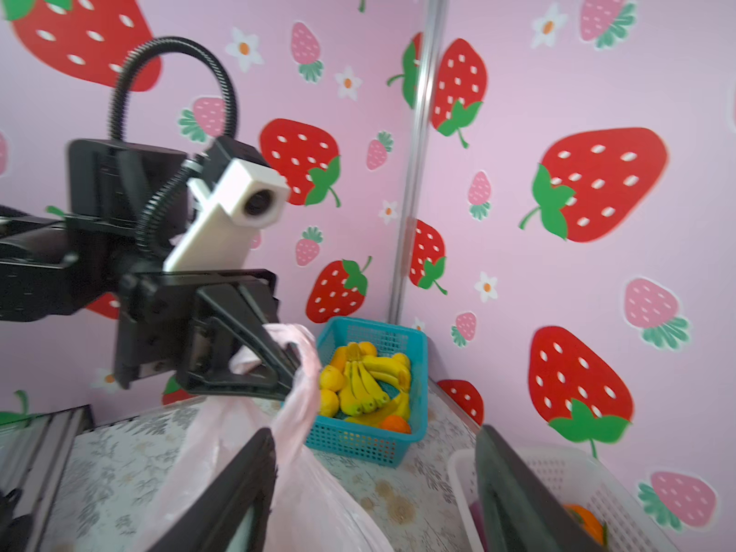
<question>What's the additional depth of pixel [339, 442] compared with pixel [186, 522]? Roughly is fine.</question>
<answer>About 20 inches</answer>
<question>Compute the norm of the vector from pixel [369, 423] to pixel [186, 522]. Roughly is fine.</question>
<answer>About 23 inches</answer>
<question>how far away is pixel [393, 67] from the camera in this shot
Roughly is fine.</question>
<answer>About 28 inches</answer>
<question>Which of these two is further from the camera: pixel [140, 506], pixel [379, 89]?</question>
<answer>Pixel [379, 89]</answer>
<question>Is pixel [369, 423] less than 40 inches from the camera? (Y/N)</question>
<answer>Y</answer>
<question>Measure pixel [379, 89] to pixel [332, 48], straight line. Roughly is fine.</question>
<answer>About 5 inches</answer>
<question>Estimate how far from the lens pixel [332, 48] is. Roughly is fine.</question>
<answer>About 25 inches</answer>
